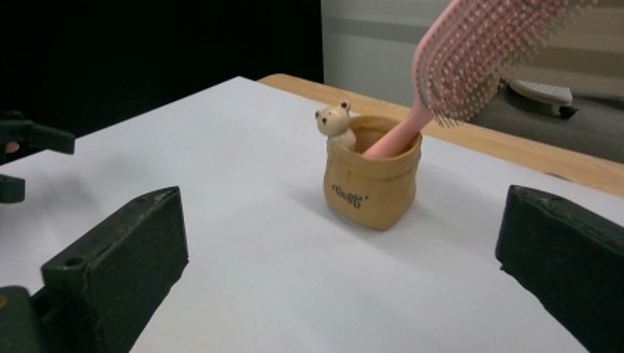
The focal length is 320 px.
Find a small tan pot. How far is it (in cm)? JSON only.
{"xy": [370, 186], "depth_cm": 25.3}
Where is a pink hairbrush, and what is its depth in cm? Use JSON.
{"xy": [486, 36], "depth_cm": 20.0}
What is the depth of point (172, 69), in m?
1.341
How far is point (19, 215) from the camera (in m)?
0.347
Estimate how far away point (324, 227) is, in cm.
29.3
